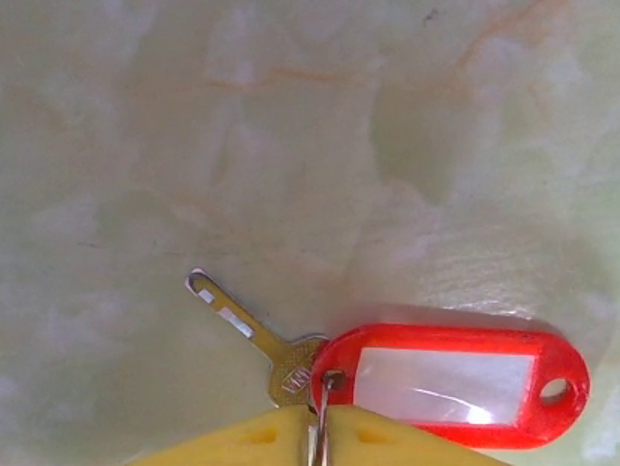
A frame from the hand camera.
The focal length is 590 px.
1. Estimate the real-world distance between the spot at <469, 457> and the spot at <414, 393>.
around 2.9 cm
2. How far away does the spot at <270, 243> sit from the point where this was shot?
around 9.7 cm
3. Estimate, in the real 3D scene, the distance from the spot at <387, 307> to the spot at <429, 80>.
around 3.8 cm
